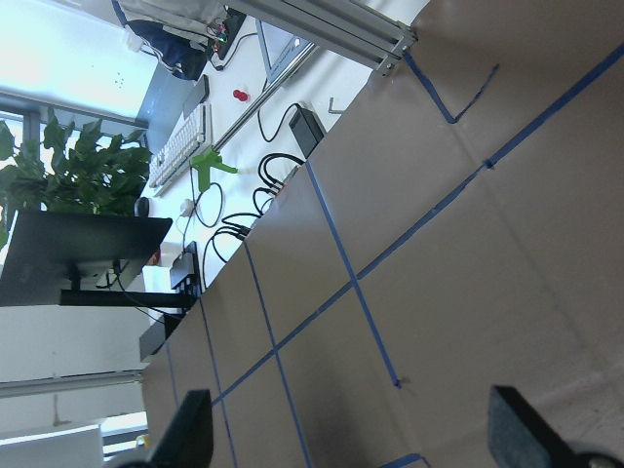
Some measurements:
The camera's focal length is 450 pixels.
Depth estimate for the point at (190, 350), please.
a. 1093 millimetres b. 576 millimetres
a. 1093 millimetres
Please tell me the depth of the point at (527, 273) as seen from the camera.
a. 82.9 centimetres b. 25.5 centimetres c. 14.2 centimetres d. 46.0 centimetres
d. 46.0 centimetres
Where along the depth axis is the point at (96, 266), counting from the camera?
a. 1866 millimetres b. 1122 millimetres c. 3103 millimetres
b. 1122 millimetres
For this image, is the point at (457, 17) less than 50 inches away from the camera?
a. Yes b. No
a. Yes
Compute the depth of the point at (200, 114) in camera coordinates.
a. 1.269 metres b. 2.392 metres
a. 1.269 metres
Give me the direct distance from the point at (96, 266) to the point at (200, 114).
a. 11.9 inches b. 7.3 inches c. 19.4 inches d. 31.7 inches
c. 19.4 inches
